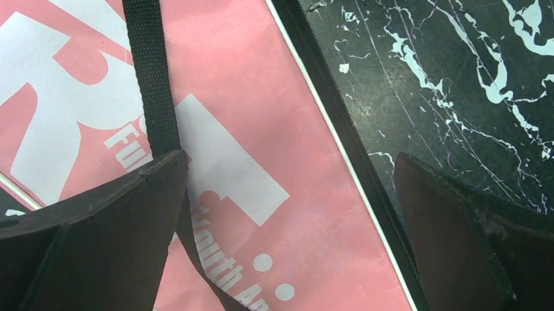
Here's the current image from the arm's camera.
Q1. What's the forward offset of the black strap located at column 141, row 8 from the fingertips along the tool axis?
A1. Around 8.0 cm.

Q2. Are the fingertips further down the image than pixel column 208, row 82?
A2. Yes.

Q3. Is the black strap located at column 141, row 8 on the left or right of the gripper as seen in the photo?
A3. Left.

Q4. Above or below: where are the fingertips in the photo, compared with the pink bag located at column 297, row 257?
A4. Above.

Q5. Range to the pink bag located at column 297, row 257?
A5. Around 21.4 cm.

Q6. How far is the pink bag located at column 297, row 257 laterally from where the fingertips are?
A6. 0.4 cm right.

